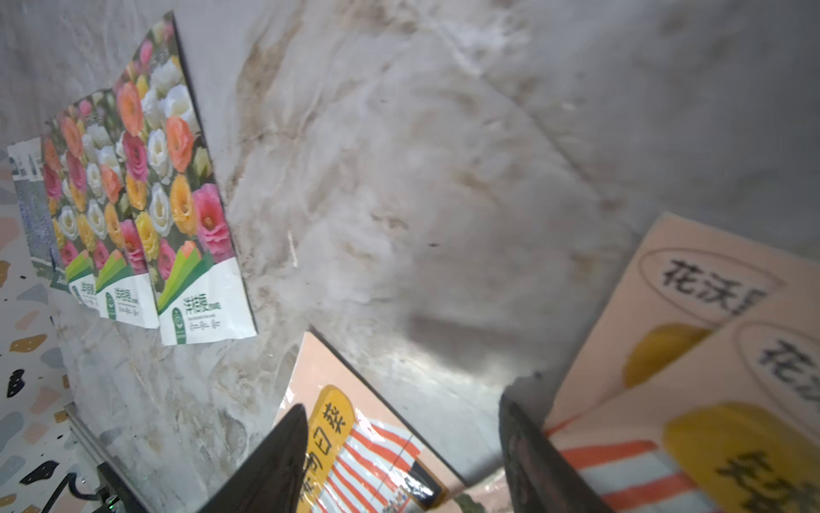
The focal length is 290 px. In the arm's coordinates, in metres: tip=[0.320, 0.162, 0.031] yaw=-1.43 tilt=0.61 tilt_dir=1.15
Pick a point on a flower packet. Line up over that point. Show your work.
Flower packet: at (177, 214)
Going straight down, the gripper lands at: (429, 390)
Error right in the picture ≈ -0.178 m
Error up in the picture ≈ 0.058 m
Picture right, in the arm's axes = (cos(yaw), sin(yaw)) = (cos(-1.43), sin(-1.43)) = (0.140, -0.990)
Picture up, in the arm's axes = (-sin(yaw), cos(yaw)) = (0.990, 0.140)
Move = error right × picture right + error up × picture up = -0.178 × (0.140, -0.990) + 0.058 × (0.990, 0.140) = (0.033, 0.184) m
New position = tip + move = (0.320, 0.162) + (0.033, 0.184) = (0.353, 0.346) m
Length of the move = √(0.033² + 0.184²) = 0.187 m
Lined up before moving (within 0.02 m)? 0.187 ≥ 0.02, so no
